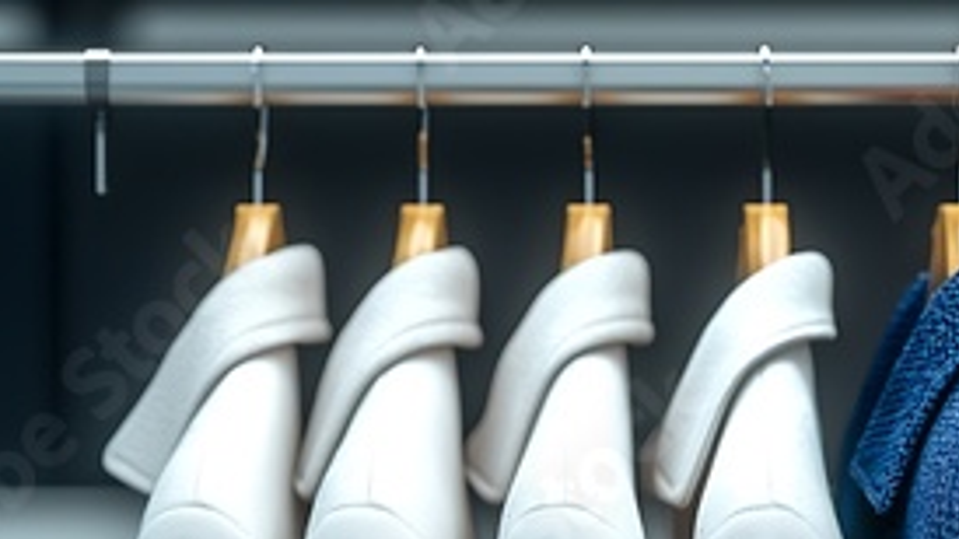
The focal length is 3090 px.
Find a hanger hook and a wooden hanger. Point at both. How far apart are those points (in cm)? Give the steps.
Hanger hook: pixel (768, 120), depth ≈ 162.8 cm
Wooden hanger: pixel (257, 211), depth ≈ 164.0 cm
Gap in the image plane ≈ 27.5 cm
Depth gap = 164.0 - 162.8 = 1.2 cm
Straight-line distance = sqrt(gap in the image plane^2 + depth gap^2) = sqrt(27.5^2 + 1.2^2) = 27.5 cm
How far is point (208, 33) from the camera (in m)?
1.948
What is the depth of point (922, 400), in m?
1.501
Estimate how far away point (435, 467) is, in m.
1.541
